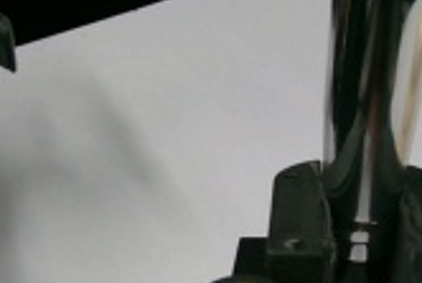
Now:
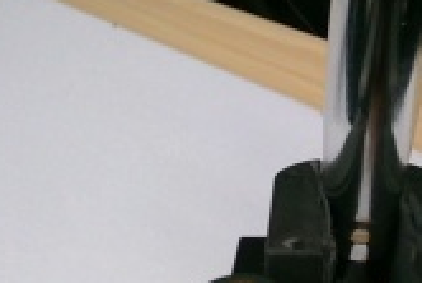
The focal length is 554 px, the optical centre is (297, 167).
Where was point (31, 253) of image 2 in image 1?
out of view
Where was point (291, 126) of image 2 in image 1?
out of view
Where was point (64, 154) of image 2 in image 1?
out of view
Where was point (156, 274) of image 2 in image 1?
out of view
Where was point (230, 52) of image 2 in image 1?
out of view
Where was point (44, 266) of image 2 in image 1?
out of view
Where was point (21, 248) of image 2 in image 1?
out of view
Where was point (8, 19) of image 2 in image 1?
out of view
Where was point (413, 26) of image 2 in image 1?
on the gripper
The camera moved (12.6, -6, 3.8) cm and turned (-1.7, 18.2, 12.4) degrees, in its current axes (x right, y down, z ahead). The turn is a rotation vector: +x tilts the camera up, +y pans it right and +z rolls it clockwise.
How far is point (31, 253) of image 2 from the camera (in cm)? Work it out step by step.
In image 1: out of view, so can't triangulate
Estimated depth ≈ 27.2 cm
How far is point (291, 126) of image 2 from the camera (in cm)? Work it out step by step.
In image 1: out of view, so can't triangulate
Estimated depth ≈ 33.0 cm
